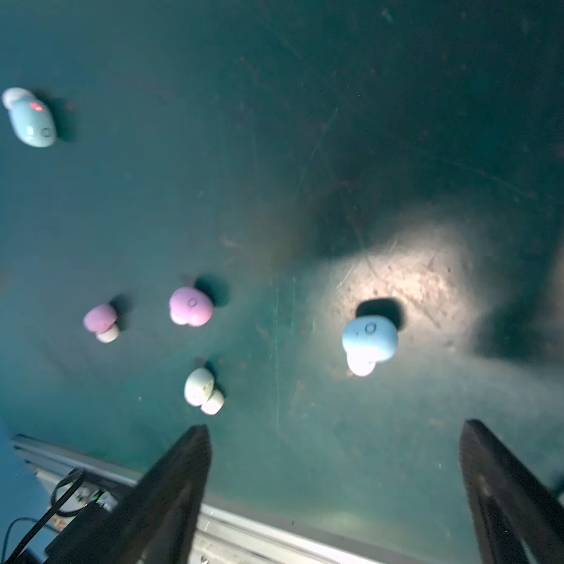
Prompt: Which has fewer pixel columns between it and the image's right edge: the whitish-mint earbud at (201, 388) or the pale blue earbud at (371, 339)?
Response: The pale blue earbud

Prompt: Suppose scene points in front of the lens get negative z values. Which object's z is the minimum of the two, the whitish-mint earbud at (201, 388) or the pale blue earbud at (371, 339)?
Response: The whitish-mint earbud

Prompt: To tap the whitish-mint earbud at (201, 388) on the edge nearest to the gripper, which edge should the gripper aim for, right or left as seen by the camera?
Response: Right

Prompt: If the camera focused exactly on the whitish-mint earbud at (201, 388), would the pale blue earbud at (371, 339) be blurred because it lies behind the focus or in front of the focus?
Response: In front of the focus

